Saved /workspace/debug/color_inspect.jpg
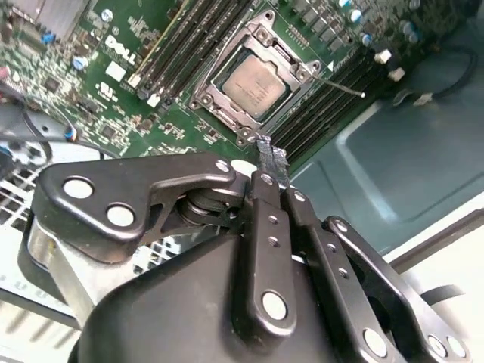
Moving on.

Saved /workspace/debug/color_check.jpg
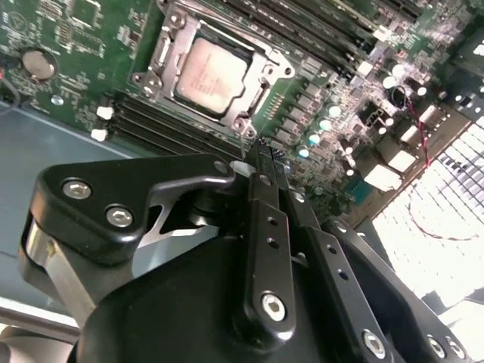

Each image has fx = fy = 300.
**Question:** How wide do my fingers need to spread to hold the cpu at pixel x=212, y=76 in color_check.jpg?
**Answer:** Something like 44 mm.

